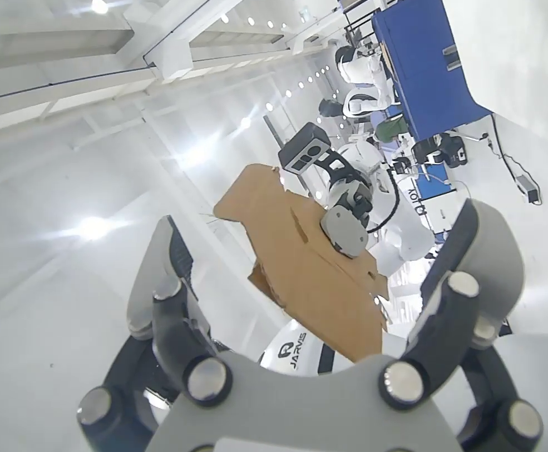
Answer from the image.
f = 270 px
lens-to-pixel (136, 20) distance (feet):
12
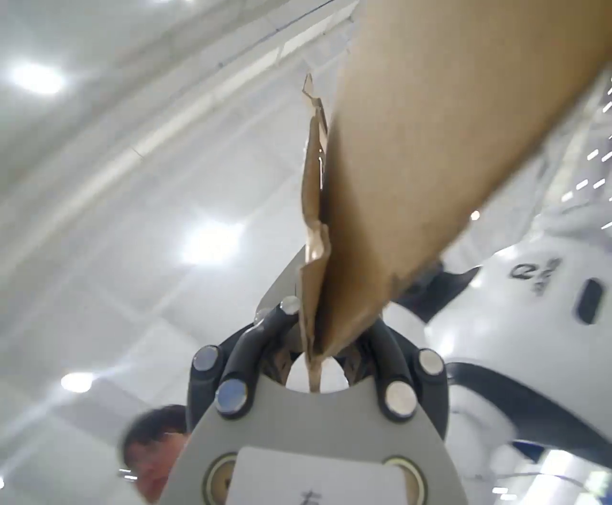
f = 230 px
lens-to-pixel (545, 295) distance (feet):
1
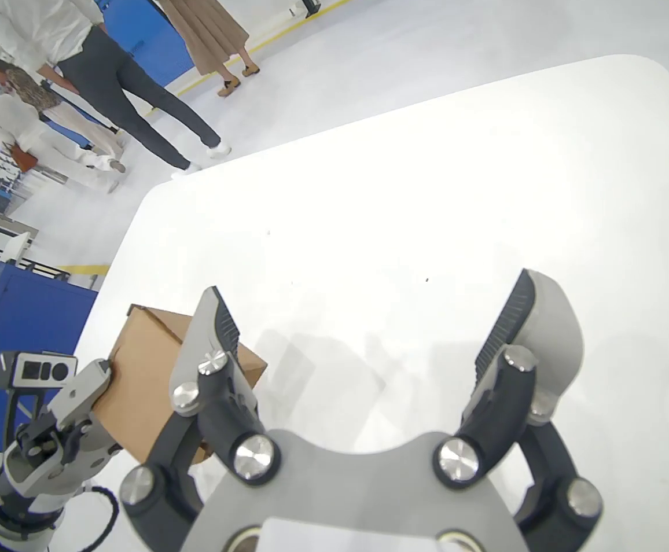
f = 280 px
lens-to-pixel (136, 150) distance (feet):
11
